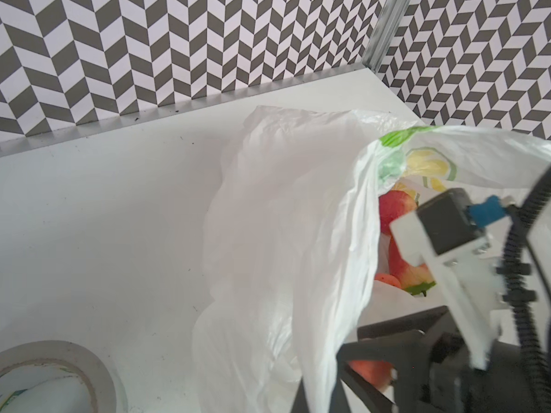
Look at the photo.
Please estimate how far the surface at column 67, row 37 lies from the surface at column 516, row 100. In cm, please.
Straight line: 63.3 cm.
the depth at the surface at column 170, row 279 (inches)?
Its depth is about 12.5 in.
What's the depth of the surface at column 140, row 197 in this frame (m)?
Somewhere near 0.360 m.
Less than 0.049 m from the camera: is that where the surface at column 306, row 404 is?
No.
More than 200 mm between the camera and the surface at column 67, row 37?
Yes.
